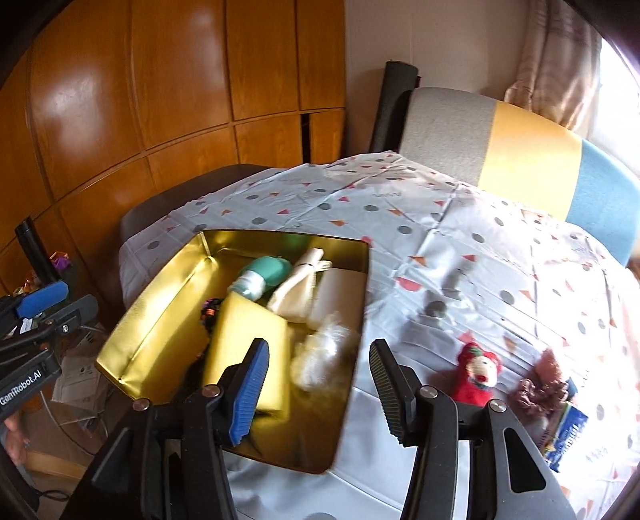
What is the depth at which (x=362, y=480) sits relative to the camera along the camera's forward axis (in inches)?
6.20

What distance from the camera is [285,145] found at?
1.084 m

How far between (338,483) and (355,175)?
703 mm

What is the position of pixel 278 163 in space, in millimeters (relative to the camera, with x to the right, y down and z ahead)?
(-198, -578, 1113)

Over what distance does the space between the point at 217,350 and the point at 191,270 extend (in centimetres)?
22.3

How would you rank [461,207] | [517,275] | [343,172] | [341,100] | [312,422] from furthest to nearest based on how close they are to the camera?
[341,100] > [343,172] > [461,207] > [517,275] > [312,422]

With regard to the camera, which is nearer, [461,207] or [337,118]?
[461,207]

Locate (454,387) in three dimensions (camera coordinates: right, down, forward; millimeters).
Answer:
(145, 115, 215)

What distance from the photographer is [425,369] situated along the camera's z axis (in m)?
0.236

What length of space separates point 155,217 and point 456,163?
3.453ft

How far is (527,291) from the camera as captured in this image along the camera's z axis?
314mm

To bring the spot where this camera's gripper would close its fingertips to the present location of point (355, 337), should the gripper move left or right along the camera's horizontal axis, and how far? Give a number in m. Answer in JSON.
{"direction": "right", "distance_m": 0.033}

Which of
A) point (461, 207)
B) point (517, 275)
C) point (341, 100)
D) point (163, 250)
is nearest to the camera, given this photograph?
point (517, 275)

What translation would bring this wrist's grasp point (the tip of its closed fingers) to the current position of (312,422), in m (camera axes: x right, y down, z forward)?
(-0.006, 0.095, 0.071)

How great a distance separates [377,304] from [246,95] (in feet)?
3.338

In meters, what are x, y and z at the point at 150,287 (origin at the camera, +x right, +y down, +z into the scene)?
(-0.227, 0.010, 0.277)

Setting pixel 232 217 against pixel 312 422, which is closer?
pixel 312 422

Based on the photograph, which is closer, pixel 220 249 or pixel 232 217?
pixel 220 249

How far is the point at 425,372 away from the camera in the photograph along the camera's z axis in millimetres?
234

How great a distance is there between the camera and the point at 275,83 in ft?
2.763

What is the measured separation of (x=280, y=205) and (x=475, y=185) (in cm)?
74.4

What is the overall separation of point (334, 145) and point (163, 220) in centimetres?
110.9

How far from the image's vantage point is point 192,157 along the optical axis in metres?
0.780

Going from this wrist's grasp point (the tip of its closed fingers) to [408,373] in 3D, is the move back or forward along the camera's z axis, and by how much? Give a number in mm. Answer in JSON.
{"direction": "back", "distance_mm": 41}

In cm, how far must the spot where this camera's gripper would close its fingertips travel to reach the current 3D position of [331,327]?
10.0

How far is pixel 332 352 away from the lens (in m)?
0.213

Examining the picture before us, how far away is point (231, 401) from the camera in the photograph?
0.072 m
